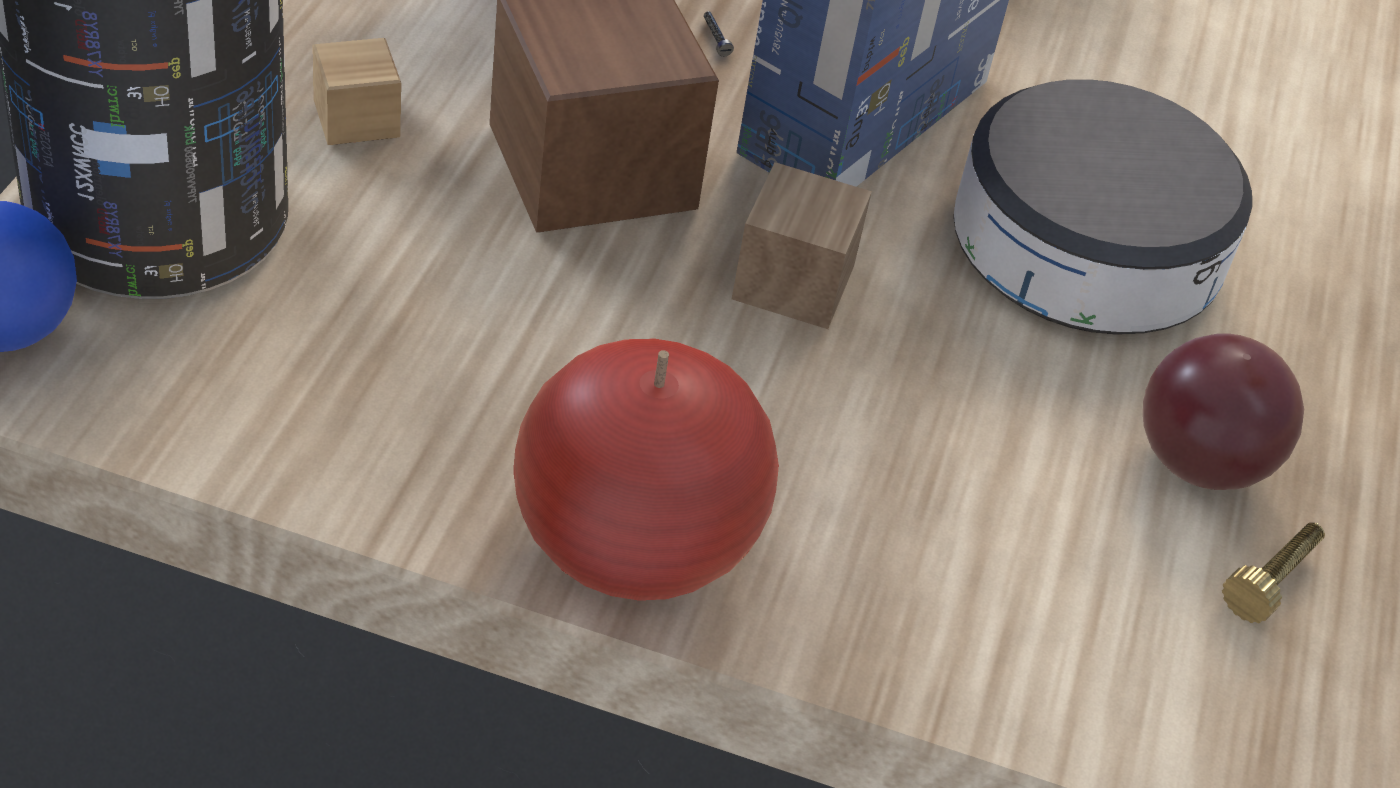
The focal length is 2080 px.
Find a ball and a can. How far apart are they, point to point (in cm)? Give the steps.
Ball: pixel (1223, 411), depth ≈ 54.7 cm
Can: pixel (1101, 206), depth ≈ 60.1 cm
Offset in the image plane ≈ 6.3 cm
Depth offset = 60.1 - 54.7 = 5.4 cm
Total distance = √(offset in the image plane² + depth offset²) = √(6.3² + 5.4²) = 8.3 cm
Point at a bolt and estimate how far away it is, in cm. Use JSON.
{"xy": [722, 44], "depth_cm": 68.3}
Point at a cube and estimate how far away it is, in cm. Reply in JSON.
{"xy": [601, 109], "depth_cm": 58.8}
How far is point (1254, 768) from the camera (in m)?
0.512
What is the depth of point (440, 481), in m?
0.545
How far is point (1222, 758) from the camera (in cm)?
51.3
